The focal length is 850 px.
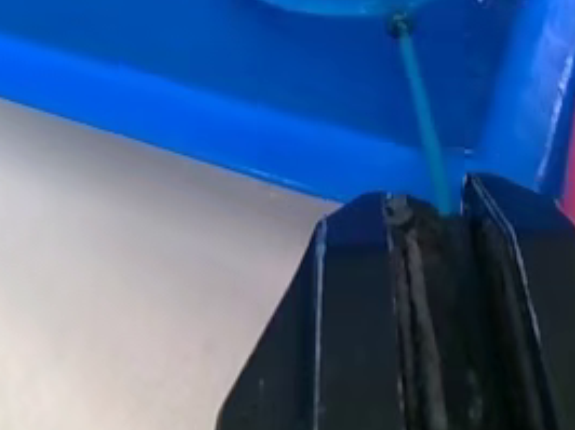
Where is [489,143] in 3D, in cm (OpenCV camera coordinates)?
(2.7, -1.0, 11.3)

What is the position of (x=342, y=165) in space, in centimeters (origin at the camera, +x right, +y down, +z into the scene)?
(0.7, -0.7, 11.2)

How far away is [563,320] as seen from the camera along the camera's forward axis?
0.064m

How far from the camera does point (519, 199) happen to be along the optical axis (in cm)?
7.8

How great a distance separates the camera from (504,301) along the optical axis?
0.068m

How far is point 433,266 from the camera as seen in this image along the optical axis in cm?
7.4

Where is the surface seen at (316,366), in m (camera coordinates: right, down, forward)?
(0.002, 0.011, 0.063)

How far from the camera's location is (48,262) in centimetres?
22.2

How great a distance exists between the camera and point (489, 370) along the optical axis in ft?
0.217

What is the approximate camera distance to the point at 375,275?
0.070m

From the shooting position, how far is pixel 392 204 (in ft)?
0.265

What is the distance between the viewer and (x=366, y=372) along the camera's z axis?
0.062 metres
